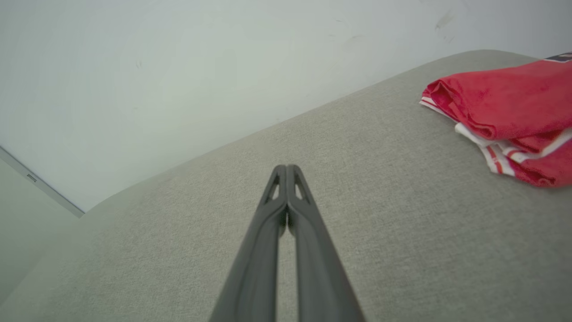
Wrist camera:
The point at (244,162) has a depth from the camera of 38.6 cm.
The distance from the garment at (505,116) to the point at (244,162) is 33.6 cm.
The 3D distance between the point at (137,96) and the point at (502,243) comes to 82.1 cm.
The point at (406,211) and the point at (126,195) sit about 65.2 cm from each other.
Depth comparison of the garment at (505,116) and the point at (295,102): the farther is the point at (295,102).
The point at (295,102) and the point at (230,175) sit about 35.0 cm from each other.
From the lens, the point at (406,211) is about 19.2 cm away.
